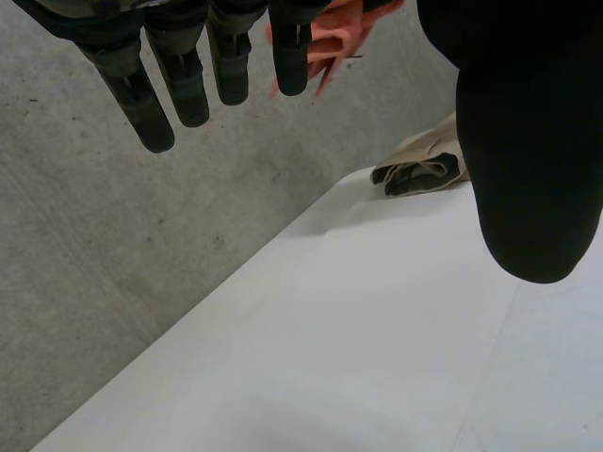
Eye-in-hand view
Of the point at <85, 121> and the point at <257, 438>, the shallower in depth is the point at <257, 438>.
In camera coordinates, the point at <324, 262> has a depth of 58.5 cm.
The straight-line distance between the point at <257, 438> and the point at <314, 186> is 68.1 cm.
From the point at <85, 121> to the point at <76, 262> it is 23.1 cm.
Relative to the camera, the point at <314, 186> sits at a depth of 94.0 cm.
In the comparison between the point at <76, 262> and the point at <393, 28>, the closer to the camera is the point at <76, 262>.
